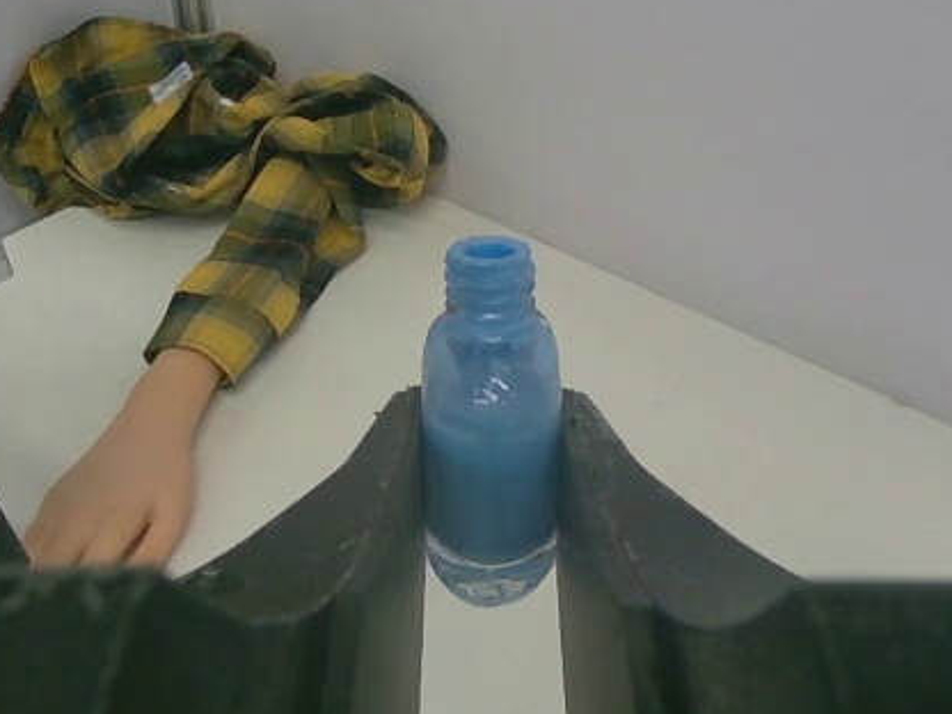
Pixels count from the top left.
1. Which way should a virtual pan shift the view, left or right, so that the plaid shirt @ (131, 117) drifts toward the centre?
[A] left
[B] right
[A] left
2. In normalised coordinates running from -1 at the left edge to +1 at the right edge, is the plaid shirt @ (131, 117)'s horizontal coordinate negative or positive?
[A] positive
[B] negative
[B] negative
